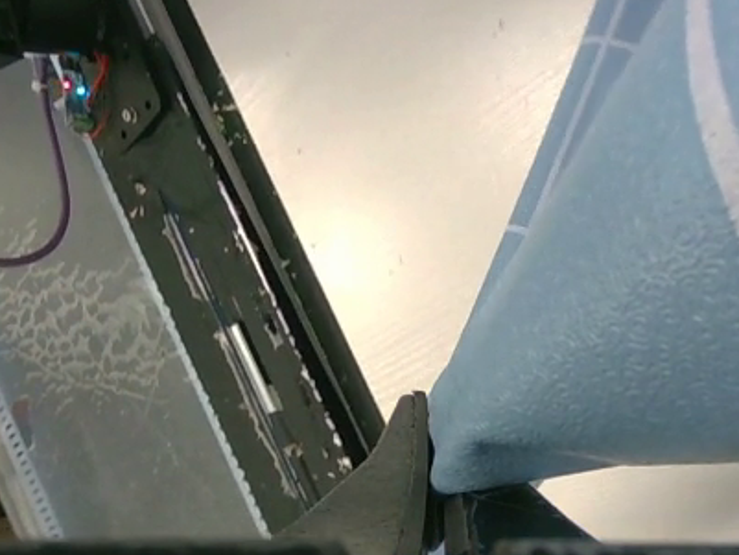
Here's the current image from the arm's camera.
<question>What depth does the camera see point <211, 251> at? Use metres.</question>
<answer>0.538 m</answer>
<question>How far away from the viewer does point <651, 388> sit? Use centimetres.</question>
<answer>7.9 cm</answer>
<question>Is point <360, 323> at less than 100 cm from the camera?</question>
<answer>yes</answer>
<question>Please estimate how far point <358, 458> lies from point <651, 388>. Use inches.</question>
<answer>16.6 in</answer>
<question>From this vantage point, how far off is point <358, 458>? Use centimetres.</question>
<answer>48.5 cm</answer>
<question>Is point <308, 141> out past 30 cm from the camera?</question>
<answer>yes</answer>
